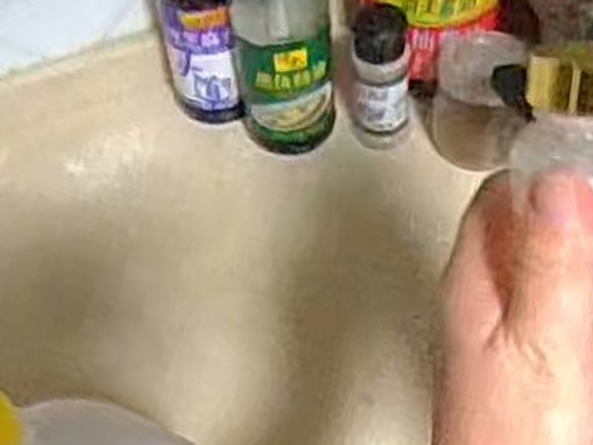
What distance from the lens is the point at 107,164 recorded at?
75.3 centimetres

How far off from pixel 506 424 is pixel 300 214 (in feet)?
1.42

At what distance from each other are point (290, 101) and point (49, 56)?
0.642ft

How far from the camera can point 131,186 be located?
737 millimetres

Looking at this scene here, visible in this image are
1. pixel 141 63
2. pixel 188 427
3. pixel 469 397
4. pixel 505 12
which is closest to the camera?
pixel 469 397

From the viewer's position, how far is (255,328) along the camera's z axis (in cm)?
64.8

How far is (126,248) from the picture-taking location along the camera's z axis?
696mm

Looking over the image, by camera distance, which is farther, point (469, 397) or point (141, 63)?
point (141, 63)

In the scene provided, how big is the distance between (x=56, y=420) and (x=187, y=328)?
0.27 meters

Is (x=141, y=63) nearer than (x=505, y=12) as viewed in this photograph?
No

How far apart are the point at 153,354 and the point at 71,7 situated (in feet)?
0.92

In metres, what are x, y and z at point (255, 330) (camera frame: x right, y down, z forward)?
(-0.025, 0.066, 0.647)

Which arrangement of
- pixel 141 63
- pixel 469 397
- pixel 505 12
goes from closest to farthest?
1. pixel 469 397
2. pixel 505 12
3. pixel 141 63

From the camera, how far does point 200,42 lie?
27.69 inches

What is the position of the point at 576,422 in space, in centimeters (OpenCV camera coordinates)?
(7.4, 5.3, 28.0)

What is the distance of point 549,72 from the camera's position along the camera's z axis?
0.28m

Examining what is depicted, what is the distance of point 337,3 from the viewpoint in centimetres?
78.0

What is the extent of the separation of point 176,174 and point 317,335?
16.9cm

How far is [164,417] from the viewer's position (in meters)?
0.60

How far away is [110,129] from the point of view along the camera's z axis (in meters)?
0.77

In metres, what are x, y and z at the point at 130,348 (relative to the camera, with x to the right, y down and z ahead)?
(-0.099, 0.075, 0.634)

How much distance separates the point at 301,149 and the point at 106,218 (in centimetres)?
14.2
